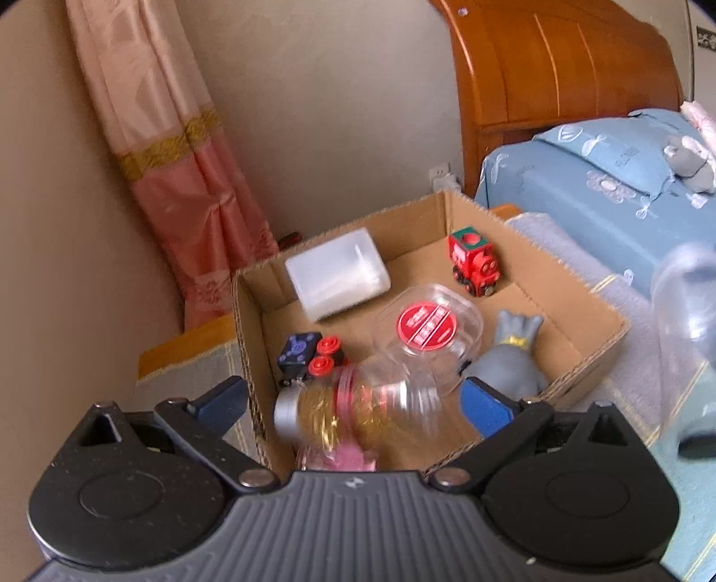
Tell me the distance between the camera and pixel [239, 405].
(A) 2.0 cm (B) 6.7 cm (C) 3.7 cm (D) 12.3 cm
(D) 12.3 cm
Tell me the distance between the camera and pixel [479, 192].
(A) 55.0 cm (B) 94.3 cm
(B) 94.3 cm
Tell me the distance between the camera and pixel [579, 200].
(A) 16.5 cm (B) 8.6 cm (C) 61.4 cm (D) 31.9 cm
(C) 61.4 cm
Tell me the distance between the camera and pixel [266, 132].
(A) 54.2 cm (B) 84.0 cm
(B) 84.0 cm
Tell me the distance between the camera and pixel [125, 216].
(A) 53.5 cm (B) 103.1 cm
(A) 53.5 cm
